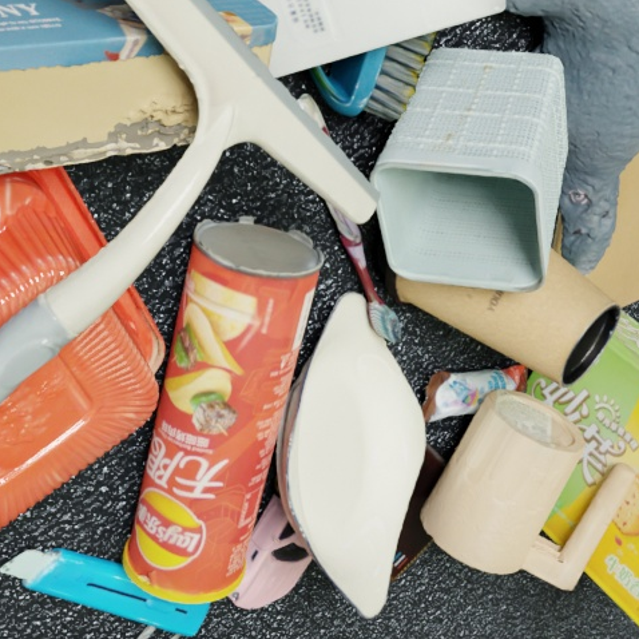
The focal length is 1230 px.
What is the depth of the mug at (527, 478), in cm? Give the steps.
Opposite edges: (557, 410), (469, 567)
True size across the view ≈ 12.8 cm
Size in pixels = √((557 − 469)² + (567 − 410)²) = 180 px
Depth = focal length × true size / size in pixels = 1230 × 12.8 / 180 = 87.5 cm
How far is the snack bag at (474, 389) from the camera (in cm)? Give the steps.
Opposite edges: (424, 399), (526, 378)
True size across the view ≈ 7.5 cm
Size in pixels = √((526 − 424)² + (399 − 378)²) = 104 px
Depth = focal length × true size / size in pixels = 1230 × 7.5 / 104 = 88.7 cm
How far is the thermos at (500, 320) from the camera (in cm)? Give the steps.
Opposite edges: (393, 270), (586, 371)
True size across the view ≈ 13.4 cm
Size in pixels = √((586 − 393)² + (371 − 270)²) = 218 px
Depth = focal length × true size / size in pixels = 1230 × 13.4 / 218 = 75.6 cm
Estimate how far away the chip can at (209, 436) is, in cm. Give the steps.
Opposite edges: (263, 224), (180, 602)
True size across the view ≈ 21.5 cm
Size in pixels = √((263 − 180)² + (602 − 224)²) = 387 px
Depth = focal length × true size / size in pixels = 1230 × 21.5 / 387 = 68.3 cm
